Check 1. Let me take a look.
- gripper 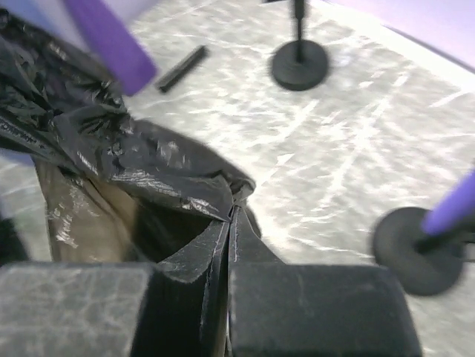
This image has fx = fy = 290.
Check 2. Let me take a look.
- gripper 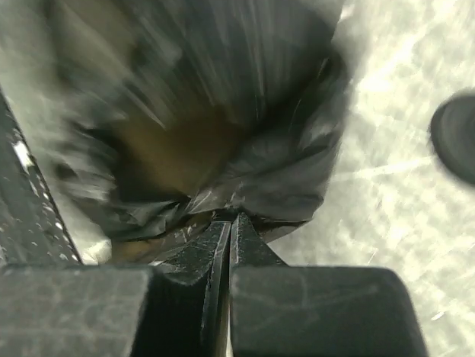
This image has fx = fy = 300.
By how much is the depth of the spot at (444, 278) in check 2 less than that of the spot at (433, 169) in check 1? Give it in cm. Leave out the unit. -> 12.8
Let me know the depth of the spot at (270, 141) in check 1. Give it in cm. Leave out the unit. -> 48.9
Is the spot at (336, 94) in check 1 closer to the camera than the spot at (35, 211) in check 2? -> nope
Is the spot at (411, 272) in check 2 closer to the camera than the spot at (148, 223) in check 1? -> nope
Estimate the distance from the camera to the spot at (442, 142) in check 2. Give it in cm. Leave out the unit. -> 32.0
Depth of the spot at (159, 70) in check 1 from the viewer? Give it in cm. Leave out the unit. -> 59.7
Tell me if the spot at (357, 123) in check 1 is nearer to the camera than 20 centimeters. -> nope
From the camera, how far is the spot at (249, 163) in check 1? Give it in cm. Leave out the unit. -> 48.0
